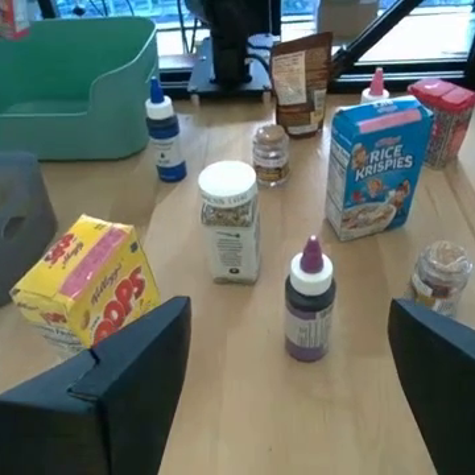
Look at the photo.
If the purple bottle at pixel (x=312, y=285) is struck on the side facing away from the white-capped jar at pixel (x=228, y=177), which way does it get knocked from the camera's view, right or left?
Left
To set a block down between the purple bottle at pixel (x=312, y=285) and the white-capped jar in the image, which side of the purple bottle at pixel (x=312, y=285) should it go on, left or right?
Left
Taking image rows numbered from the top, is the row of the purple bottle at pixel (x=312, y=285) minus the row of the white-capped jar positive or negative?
Positive
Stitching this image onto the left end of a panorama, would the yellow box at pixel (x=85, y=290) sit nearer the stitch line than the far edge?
No
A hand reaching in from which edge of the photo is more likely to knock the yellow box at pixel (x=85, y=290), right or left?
Left
